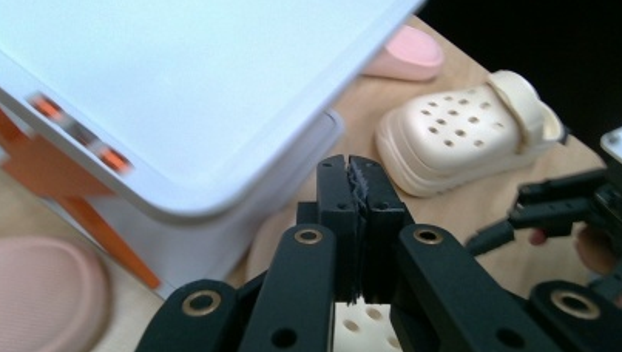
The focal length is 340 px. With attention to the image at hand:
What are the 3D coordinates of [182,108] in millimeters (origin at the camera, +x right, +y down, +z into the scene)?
(-46, -24, 121)

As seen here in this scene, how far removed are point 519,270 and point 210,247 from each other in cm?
31.3

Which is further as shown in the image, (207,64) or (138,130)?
(207,64)

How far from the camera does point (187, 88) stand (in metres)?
0.13

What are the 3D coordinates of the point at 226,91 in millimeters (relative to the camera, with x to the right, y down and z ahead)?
(-33, -33, 130)

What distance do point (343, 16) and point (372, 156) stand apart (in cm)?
20.4

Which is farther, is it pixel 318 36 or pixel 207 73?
pixel 318 36

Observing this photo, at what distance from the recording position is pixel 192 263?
0.808 ft

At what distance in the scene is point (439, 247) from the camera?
0.07 meters

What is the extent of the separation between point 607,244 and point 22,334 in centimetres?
37.9

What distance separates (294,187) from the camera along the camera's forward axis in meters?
0.31

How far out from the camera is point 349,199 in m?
0.08

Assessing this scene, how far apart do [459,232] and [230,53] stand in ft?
0.99

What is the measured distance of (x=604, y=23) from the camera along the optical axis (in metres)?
0.63

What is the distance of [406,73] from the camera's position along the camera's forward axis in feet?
1.43

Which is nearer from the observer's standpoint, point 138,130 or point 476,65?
point 138,130

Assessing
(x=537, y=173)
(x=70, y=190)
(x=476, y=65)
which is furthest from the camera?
(x=476, y=65)

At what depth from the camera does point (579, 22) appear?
649 mm

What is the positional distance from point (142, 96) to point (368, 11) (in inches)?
5.18

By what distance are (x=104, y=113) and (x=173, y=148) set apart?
0.03 metres

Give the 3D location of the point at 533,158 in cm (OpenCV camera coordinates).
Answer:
(28.2, -2.2, 42.0)

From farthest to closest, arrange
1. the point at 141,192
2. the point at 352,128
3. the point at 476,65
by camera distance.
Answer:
the point at 476,65
the point at 352,128
the point at 141,192

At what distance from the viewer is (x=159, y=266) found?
0.24 meters
